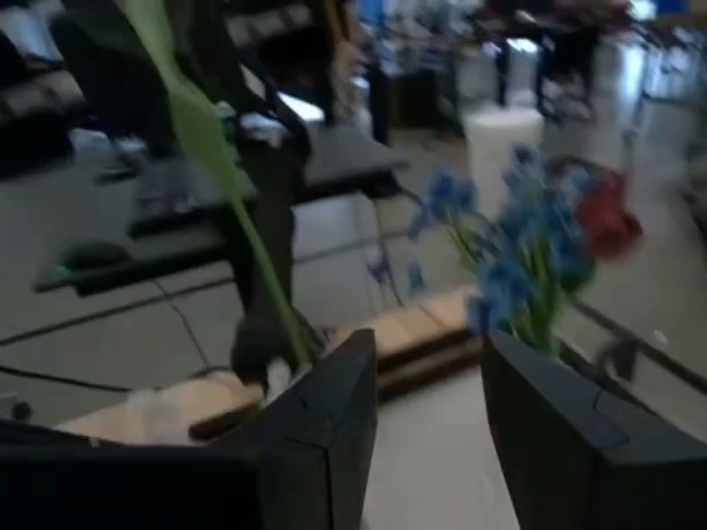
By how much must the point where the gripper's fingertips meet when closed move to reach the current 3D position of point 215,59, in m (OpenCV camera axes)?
(-0.083, -0.117, 0.125)

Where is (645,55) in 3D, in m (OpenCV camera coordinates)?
(2.579, -1.854, 4.044)

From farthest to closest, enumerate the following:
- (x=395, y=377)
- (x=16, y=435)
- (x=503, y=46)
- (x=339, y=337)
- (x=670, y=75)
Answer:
(x=503, y=46)
(x=670, y=75)
(x=339, y=337)
(x=395, y=377)
(x=16, y=435)

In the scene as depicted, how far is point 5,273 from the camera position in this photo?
10.329 feet

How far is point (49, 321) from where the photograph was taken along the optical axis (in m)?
2.548

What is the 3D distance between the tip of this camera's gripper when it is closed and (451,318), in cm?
66.8

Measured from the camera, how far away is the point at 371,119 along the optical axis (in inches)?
134.32

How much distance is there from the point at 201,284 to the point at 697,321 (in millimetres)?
2323

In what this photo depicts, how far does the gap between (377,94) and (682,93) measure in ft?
8.527

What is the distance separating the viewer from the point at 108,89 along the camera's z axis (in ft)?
0.742

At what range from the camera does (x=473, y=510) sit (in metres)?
0.482

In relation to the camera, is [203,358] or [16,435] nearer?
[16,435]

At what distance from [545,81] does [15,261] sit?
4692mm

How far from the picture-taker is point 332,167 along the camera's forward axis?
42.45 inches

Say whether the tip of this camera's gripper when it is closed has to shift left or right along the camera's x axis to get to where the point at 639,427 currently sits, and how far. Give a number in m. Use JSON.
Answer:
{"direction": "right", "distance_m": 0.020}

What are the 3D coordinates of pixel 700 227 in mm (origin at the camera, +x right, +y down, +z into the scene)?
(1929, -209, 2526)

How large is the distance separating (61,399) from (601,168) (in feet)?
12.070

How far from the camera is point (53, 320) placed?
8.387 ft

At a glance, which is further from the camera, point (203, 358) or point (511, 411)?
point (203, 358)

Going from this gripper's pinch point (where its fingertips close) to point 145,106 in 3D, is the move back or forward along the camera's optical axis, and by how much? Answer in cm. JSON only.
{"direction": "forward", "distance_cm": 10.7}

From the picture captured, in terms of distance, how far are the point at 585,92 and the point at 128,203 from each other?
4860 mm

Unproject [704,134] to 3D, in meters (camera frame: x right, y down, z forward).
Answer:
(2.647, -0.984, 3.420)

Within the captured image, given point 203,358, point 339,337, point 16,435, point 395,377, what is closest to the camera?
point 16,435

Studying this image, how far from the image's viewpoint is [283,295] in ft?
1.788

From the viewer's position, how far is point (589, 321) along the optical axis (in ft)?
6.609

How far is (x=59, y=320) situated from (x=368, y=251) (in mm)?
1655

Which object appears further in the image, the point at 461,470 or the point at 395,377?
the point at 395,377
